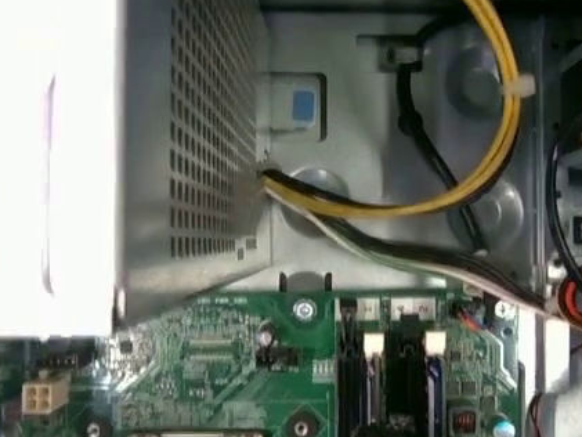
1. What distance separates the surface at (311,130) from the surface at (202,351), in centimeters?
9.3 centimeters
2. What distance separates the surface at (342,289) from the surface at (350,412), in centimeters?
4.5 centimeters
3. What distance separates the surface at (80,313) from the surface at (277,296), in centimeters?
14.3 centimeters
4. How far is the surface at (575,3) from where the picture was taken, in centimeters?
19.6 centimeters
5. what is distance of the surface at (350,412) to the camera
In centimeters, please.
19.5 centimeters
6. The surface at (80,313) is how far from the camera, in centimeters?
6.1 centimeters
